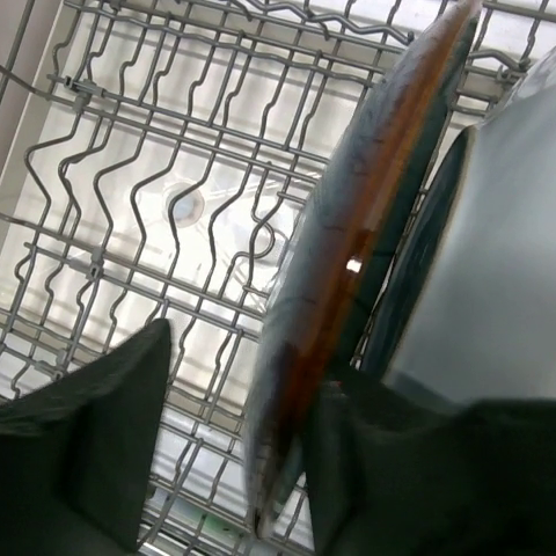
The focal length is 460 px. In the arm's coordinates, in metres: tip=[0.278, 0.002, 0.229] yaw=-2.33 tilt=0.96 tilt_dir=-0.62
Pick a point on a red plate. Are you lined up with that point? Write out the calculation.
Red plate: pixel (364, 255)
Spot straight below the gripper: (286, 321)
Gap right in the image ≈ 0.040 m
Gap up in the image ≈ 0.019 m
Image right, in the arm's axes = (cos(yaw), sin(yaw)) = (cos(-2.33), sin(-2.33)) = (-0.688, -0.725)
Image up, in the arm's axes = (-sin(yaw), cos(yaw)) = (0.725, -0.688)
Move = gap right · image right + gap up · image up = 0.040 · (-0.688, -0.725) + 0.019 · (0.725, -0.688) = (-0.014, -0.042) m
Goal = tip + move = (0.278, 0.002) + (-0.014, -0.042) = (0.264, -0.040) m
Length of the move = √((-0.014)² + (-0.042)²) = 0.044 m
Lined up (within 0.02 m)? 0.044 ≥ 0.02, so no
